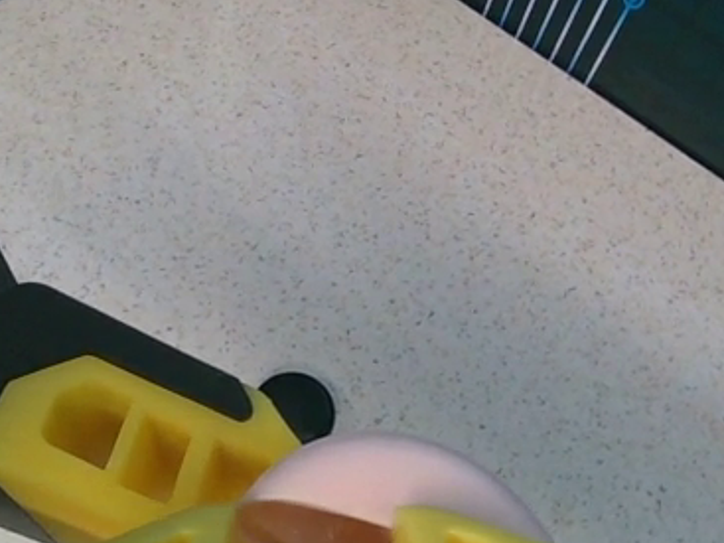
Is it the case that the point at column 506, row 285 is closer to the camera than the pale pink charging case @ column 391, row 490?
no
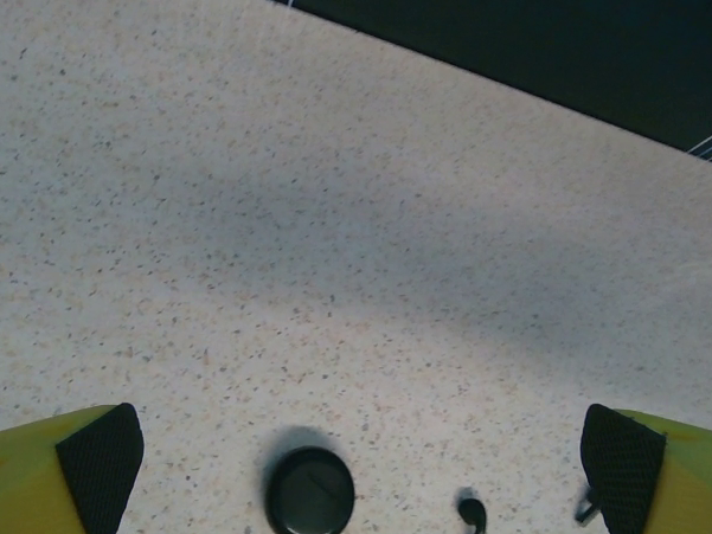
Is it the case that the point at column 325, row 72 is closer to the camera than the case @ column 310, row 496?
no
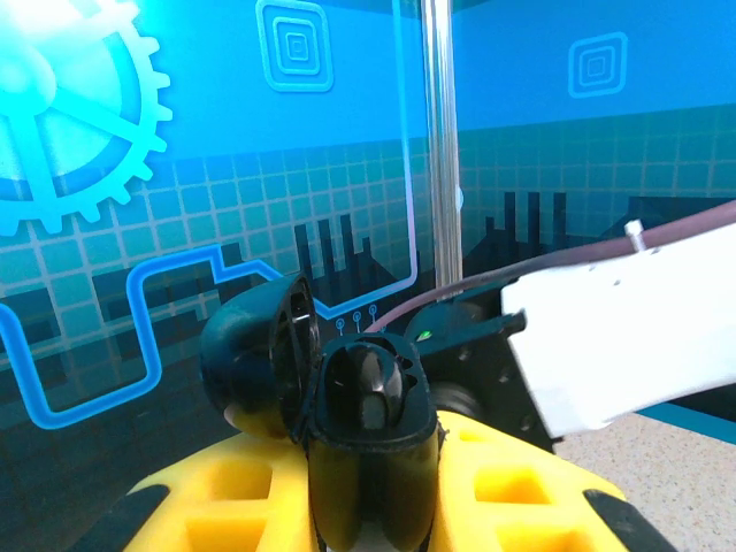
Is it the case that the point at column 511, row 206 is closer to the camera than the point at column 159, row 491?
no
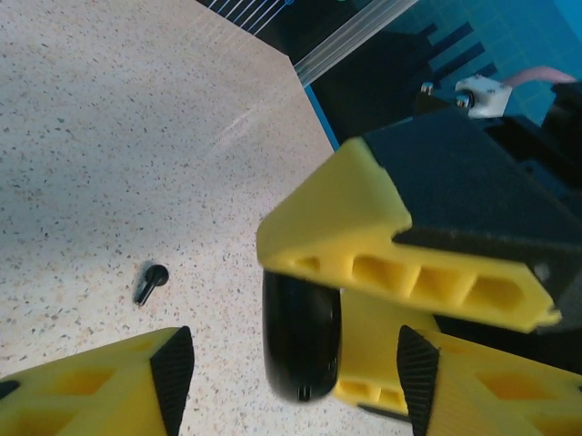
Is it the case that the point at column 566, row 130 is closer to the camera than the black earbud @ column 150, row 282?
yes
